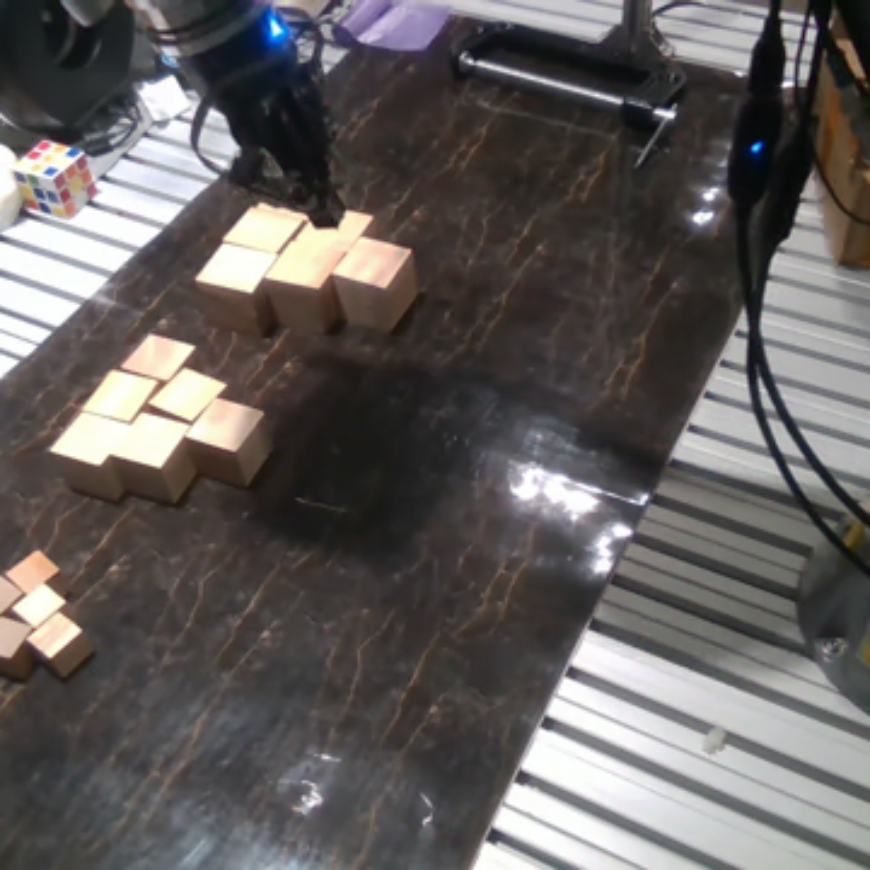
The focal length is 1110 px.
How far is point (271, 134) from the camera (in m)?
0.759
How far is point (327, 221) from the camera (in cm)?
83.3
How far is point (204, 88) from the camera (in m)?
0.726
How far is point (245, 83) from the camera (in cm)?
71.8
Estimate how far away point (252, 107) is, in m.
0.740
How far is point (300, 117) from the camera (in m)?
0.782
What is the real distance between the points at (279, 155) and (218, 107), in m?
0.057
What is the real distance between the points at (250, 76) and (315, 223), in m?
0.139
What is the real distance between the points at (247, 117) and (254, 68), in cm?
3.5
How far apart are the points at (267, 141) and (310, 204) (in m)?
0.070
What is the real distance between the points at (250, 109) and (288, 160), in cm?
5.2
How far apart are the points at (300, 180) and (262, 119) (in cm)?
5.9
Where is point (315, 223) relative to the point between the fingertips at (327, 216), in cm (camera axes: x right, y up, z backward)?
-0.7, -0.8, 1.6
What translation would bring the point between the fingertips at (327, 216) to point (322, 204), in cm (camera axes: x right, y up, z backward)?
0.0, 0.4, 2.5
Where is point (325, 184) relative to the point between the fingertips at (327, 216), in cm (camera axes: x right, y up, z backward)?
0.0, 2.0, 1.8
